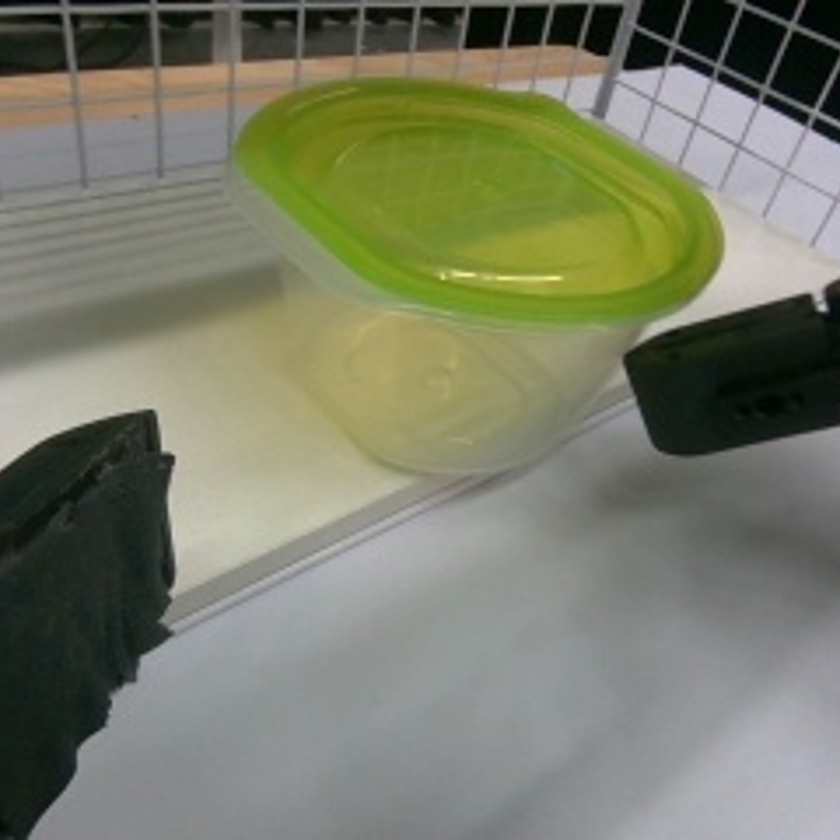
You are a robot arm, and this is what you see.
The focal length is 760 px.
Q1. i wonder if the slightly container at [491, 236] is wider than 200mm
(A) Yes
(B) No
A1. B

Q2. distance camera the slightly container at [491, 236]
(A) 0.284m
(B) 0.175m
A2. B

